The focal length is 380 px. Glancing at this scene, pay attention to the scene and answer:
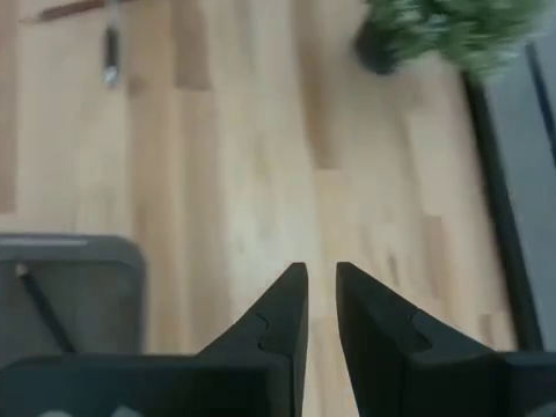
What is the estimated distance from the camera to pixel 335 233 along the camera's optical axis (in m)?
0.38

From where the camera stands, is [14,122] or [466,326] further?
[466,326]

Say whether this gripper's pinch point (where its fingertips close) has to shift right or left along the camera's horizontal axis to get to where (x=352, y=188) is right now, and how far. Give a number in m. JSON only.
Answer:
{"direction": "right", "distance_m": 0.067}

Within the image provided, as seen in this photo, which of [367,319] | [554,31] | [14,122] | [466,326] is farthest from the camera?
[554,31]

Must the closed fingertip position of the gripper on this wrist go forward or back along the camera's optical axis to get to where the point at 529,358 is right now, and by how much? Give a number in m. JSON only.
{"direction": "back", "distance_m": 0.074}

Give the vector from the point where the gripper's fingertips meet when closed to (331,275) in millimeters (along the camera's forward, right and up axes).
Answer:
(264, 41, -47)

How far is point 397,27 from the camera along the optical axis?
0.31 metres

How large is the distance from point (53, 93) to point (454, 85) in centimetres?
44.9

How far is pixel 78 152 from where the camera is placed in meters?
0.33

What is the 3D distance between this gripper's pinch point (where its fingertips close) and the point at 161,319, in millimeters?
251

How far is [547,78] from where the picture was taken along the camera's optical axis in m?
1.83

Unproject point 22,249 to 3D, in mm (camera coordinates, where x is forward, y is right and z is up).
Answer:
(300, -203, -33)

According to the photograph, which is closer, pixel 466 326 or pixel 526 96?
pixel 466 326

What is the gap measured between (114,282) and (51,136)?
0.14 m

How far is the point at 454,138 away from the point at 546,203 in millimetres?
1538

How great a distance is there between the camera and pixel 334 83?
421 millimetres

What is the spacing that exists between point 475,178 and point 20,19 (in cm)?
50.2

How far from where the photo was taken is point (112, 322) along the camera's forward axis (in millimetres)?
308

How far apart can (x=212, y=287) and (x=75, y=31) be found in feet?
0.88

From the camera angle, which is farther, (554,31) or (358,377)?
(554,31)

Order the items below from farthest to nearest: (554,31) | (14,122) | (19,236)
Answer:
(554,31)
(14,122)
(19,236)

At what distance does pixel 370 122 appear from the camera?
1.394 feet

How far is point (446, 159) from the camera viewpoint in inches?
17.52

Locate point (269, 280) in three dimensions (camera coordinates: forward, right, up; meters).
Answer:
(0.354, -0.008, -0.068)

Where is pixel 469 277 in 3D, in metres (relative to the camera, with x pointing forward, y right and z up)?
(0.419, 0.217, -0.078)

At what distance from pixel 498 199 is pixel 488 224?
0.03 meters

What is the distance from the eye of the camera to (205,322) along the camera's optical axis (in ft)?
1.08
